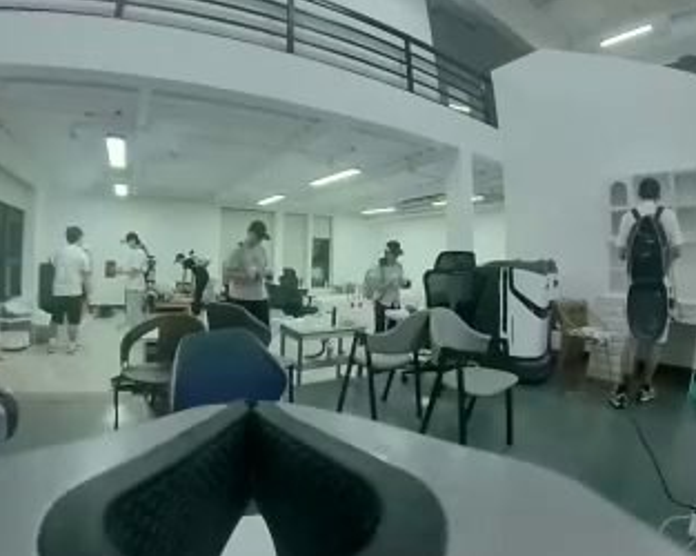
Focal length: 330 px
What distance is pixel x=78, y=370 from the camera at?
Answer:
around 285.5cm
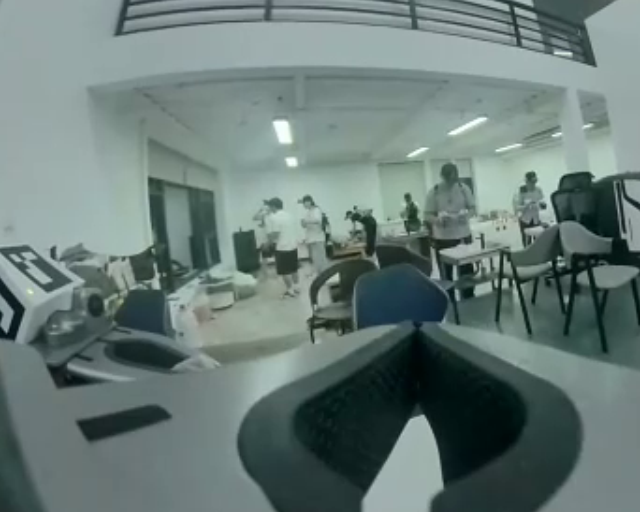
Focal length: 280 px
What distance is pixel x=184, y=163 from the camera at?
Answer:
around 525.3cm
